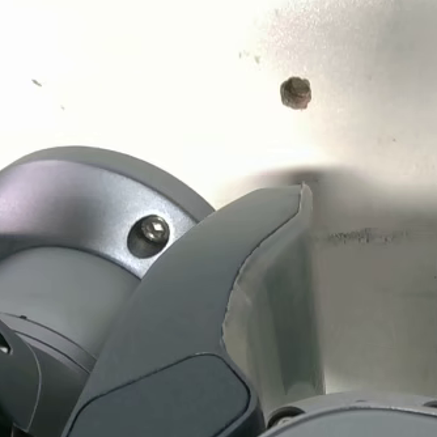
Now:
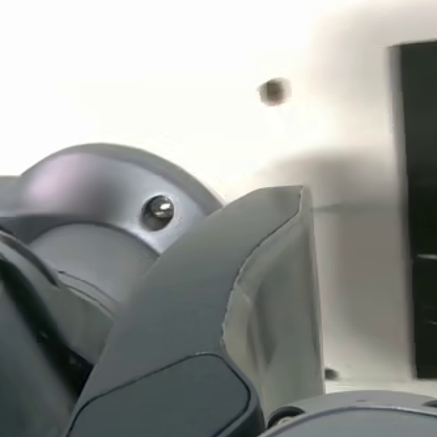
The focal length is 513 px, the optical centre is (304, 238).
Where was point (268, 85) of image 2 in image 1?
[289, 85]
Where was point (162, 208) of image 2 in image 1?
[155, 230]
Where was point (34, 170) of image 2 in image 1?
[0, 177]
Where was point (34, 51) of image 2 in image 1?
[0, 33]
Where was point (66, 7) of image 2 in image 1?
out of view
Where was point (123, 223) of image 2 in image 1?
[106, 247]
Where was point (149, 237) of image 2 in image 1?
[138, 265]
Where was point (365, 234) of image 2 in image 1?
[397, 265]
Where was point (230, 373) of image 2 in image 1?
on the gripper
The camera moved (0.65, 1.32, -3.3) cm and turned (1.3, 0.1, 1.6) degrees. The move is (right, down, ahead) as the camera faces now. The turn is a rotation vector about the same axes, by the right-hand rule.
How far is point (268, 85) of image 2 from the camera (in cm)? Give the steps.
Match in image 1: (289, 85)
Lens distortion: small
Corrected for the turn = (289, 85) rotated by (-1.3, -0.1, -1.6) degrees = (284, 98)
Disparity in x = 284 - 268 = 16 px
Pixels from centre = 284 - 304 = -20 px
Depth = (focal length * move right - pixels from centre * move ahead) / disparity = (513 * 0.65 - (-20) * (-3.3)) / 16 = (333.45 - 66) / 16 = 267.45 / 16 = 16.7 cm
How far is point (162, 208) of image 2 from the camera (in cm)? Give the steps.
Match in image 1: (155, 230)
Lens distortion: small
Corrected for the turn = (155, 230) rotated by (-1.3, -0.1, -1.6) degrees = (154, 246)
Disparity in y = 246 - 208 = 38 px
Pixels from centre = 246 - 238 = 8 px
Depth = (focal length * move down - pixels from centre * move ahead) / disparity = (513 * 1.32 - 8 * (-3.3)) / 38 = (677.16 - (-26.4)) / 38 = 703.56 / 38 = 18.5 cm
